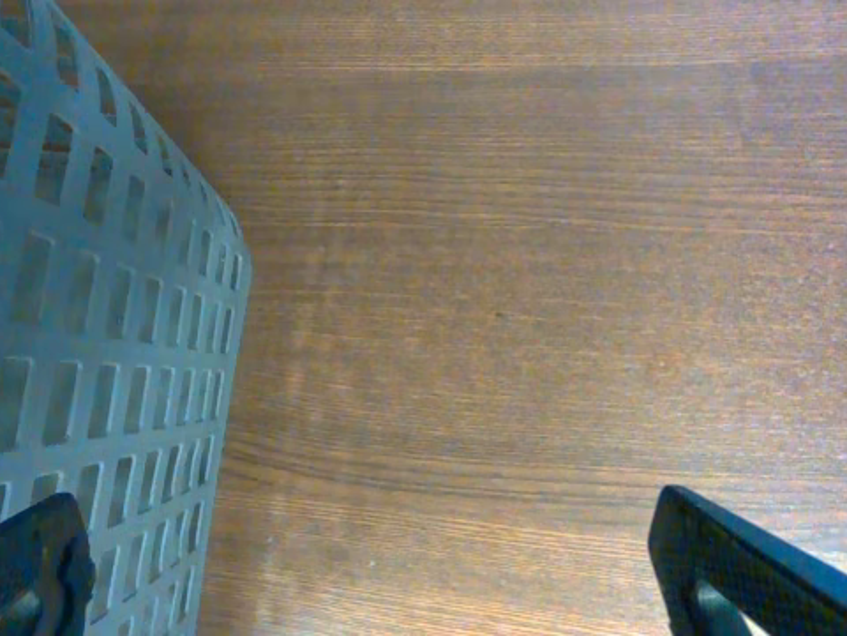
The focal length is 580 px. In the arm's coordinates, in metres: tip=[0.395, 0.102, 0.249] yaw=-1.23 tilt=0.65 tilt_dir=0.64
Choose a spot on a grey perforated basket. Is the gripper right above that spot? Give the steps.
Grey perforated basket: at (27, 371)
Where the gripper would land: (462, 443)
Error right in the image ≈ -0.115 m
Error up in the image ≈ 0.029 m
Image right, in the arm's axes = (cos(yaw), sin(yaw)) = (cos(-1.23), sin(-1.23)) = (0.334, -0.942)
Image up, in the arm's axes = (-sin(yaw), cos(yaw)) = (0.942, 0.334)
Move = error right * image right + error up * image up = -0.115 * (0.334, -0.942) + 0.029 * (0.942, 0.334) = (-0.011, 0.118) m
Goal = tip + move = (0.395, 0.102) + (-0.011, 0.118) = (0.384, 0.220) m
Length of the move = sqrt((-0.011)^2 + 0.118^2) = 0.119 m
Lined up (within 0.02 m)? 0.119 >= 0.02, so no
